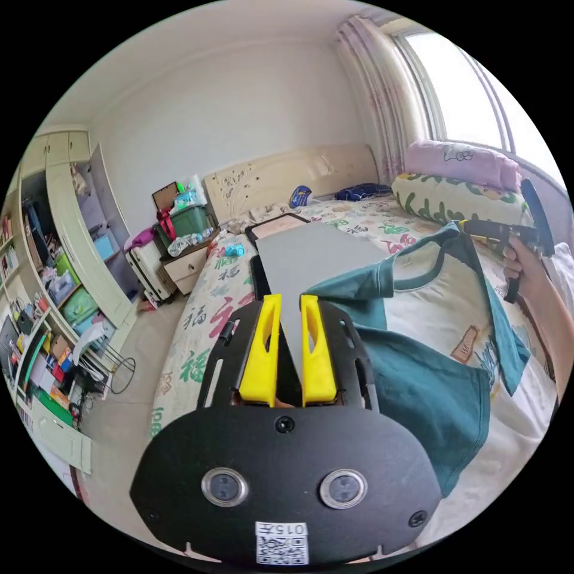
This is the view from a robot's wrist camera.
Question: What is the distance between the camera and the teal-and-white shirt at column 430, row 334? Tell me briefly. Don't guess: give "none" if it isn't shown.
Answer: Close to 48 cm.

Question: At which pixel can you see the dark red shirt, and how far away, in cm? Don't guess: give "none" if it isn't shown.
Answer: none

